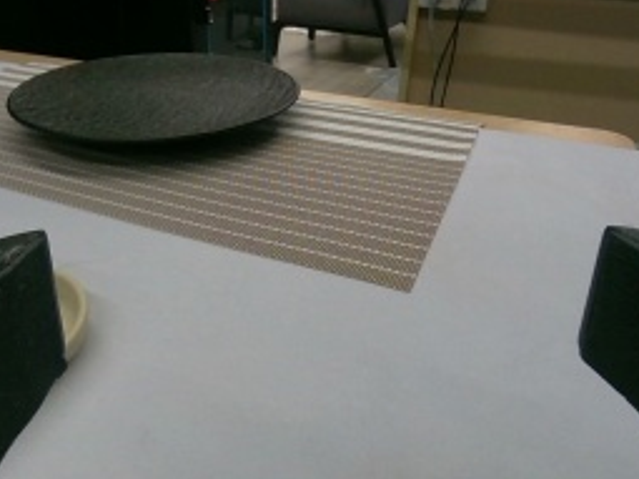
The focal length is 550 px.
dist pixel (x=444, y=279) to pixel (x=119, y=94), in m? 0.31 m
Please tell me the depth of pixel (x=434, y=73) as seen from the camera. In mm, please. 1561 mm
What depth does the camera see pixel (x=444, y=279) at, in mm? 248 mm
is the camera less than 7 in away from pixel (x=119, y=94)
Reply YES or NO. NO
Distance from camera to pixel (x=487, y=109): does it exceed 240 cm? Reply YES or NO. NO
